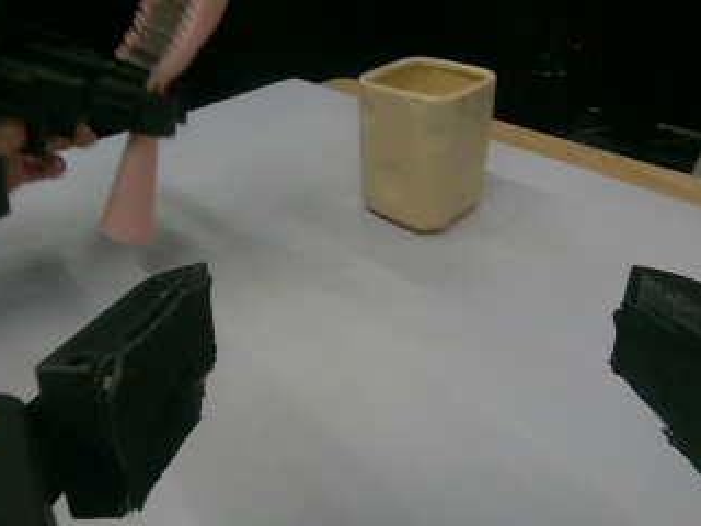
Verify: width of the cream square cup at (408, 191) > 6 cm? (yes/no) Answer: yes
